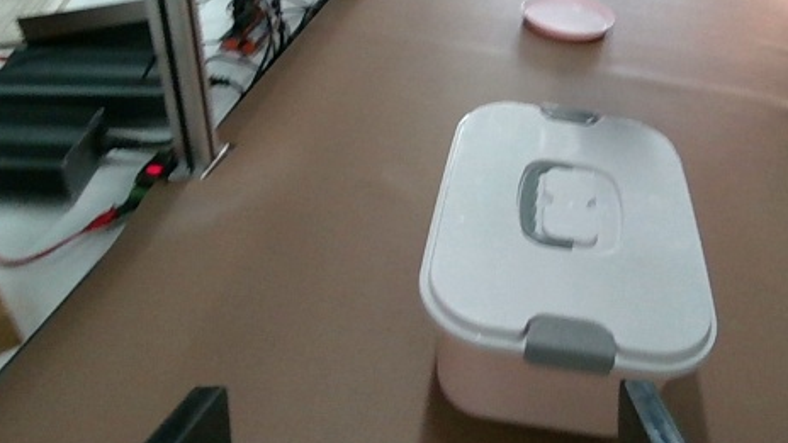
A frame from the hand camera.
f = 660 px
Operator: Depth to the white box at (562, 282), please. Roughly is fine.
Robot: Somewhere near 518 millimetres.
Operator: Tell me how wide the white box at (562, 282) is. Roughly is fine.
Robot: That'd be about 231 millimetres.
